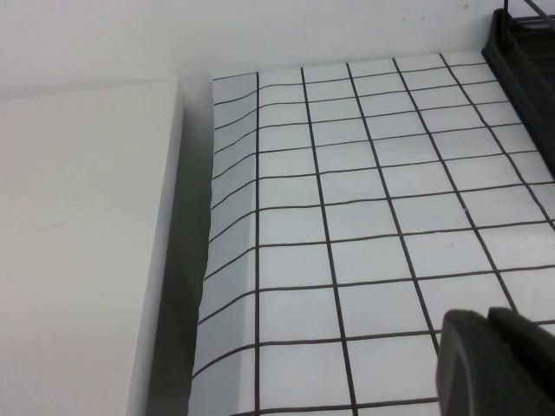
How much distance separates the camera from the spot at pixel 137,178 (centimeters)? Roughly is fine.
Roughly 40 centimeters.
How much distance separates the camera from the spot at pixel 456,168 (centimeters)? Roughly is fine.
Roughly 40 centimeters.
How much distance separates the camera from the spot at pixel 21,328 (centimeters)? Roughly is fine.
Roughly 29 centimeters.
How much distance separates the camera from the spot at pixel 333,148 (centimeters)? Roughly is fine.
Roughly 42 centimeters.
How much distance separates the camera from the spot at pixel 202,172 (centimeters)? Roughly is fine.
Roughly 58 centimeters.
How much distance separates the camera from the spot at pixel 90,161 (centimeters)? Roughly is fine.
Roughly 41 centimeters.
